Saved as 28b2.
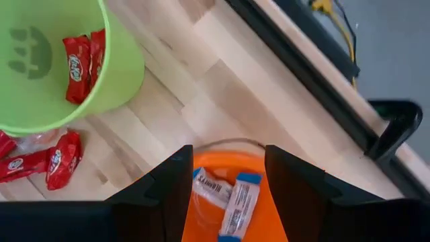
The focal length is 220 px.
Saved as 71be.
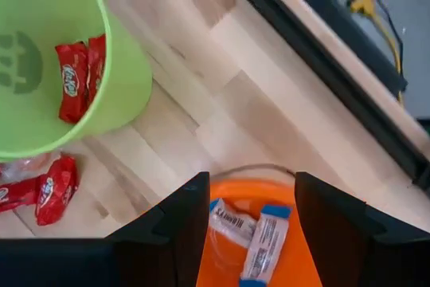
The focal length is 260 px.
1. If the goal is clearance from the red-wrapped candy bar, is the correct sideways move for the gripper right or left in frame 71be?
right
